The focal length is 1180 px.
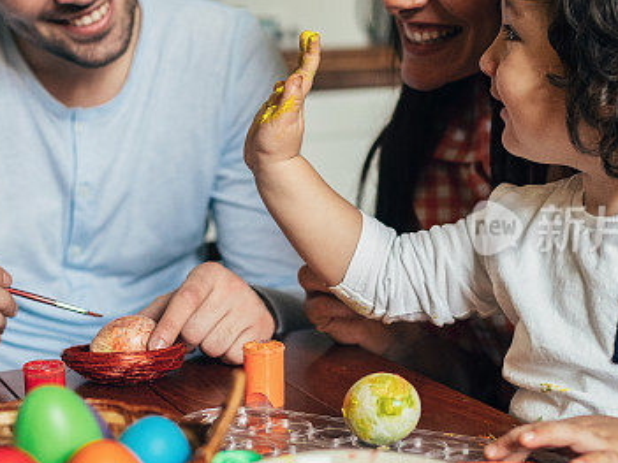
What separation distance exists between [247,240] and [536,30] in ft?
2.76

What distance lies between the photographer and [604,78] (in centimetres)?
124

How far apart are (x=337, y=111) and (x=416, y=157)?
5.86 feet

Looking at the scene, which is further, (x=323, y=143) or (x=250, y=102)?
(x=323, y=143)

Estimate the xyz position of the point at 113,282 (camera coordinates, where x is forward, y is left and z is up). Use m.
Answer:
(1.99, 0.33, -0.09)

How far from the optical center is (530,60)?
1.32m

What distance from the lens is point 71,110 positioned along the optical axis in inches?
75.9

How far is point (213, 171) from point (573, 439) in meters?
1.15

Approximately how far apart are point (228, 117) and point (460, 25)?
504 millimetres

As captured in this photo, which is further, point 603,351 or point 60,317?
point 60,317

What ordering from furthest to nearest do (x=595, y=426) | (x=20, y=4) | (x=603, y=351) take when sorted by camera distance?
(x=20, y=4) → (x=603, y=351) → (x=595, y=426)

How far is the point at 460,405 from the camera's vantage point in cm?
126

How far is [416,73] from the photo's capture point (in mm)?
1753

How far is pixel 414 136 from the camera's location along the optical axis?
73.2 inches

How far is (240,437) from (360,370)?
0.34m

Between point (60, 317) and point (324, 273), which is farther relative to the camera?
point (60, 317)

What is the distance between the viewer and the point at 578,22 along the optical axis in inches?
49.1

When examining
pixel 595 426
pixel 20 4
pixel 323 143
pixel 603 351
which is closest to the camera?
pixel 595 426

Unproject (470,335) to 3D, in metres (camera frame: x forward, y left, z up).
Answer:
(1.78, -0.24, -0.15)

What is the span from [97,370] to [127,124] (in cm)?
73

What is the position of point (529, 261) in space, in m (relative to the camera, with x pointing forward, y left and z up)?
(1.36, -0.24, -0.03)

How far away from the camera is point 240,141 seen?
2.06 meters

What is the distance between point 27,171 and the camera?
1926mm
